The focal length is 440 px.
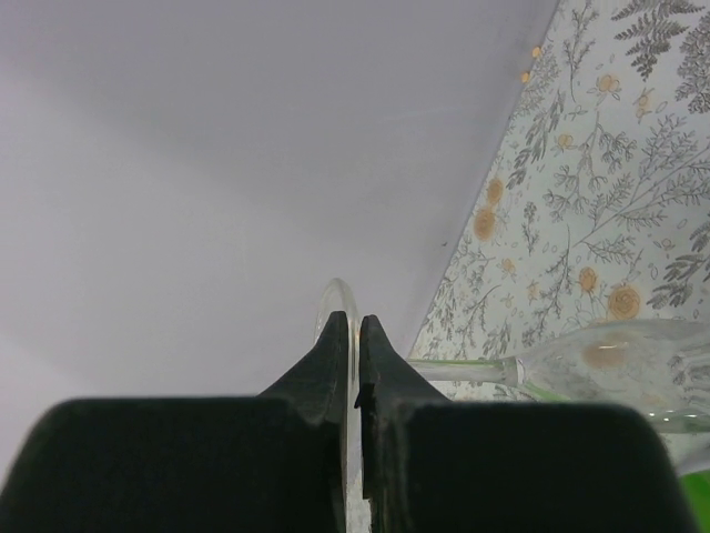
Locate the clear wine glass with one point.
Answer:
(577, 361)

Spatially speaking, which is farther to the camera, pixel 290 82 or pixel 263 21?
pixel 290 82

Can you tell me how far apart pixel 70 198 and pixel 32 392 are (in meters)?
0.304

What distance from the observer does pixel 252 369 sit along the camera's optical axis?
2.120ft

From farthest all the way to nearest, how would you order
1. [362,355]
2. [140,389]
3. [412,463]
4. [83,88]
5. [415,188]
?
[140,389], [415,188], [83,88], [362,355], [412,463]

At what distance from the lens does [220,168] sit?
0.452 meters

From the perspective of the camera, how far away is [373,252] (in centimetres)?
57.4

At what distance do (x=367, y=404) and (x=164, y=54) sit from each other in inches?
15.94

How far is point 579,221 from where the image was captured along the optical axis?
386mm

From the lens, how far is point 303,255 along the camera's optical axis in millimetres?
548

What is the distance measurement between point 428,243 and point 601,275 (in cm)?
25.5

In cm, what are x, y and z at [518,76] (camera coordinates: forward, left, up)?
(46.9, -17.4, 21.3)

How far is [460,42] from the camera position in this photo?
437mm

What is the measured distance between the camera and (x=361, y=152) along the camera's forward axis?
48.2 centimetres

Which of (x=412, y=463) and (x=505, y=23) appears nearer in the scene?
(x=412, y=463)

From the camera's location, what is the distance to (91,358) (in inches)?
21.93

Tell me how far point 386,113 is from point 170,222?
0.263 metres

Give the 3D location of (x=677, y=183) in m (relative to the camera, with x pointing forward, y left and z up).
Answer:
(0.307, -0.228, 0.063)
